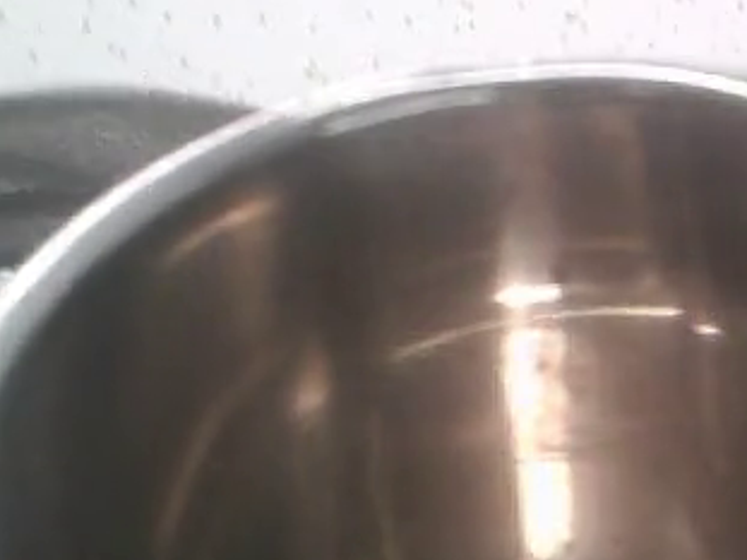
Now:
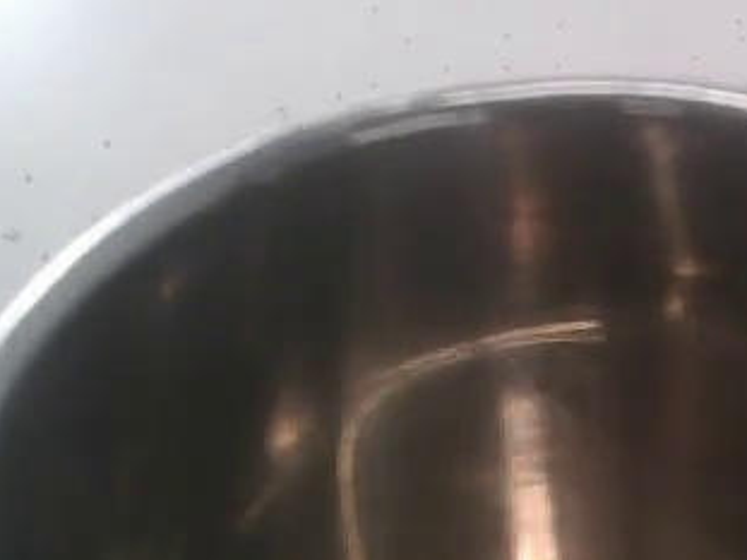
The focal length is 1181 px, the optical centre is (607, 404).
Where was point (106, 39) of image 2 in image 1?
out of view
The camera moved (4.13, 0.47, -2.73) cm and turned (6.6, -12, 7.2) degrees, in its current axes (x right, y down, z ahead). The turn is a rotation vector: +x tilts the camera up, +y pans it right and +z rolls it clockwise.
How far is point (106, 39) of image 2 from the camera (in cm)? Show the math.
Same point in image 1: out of view, so can't triangulate
Depth by eye: about 39.4 cm
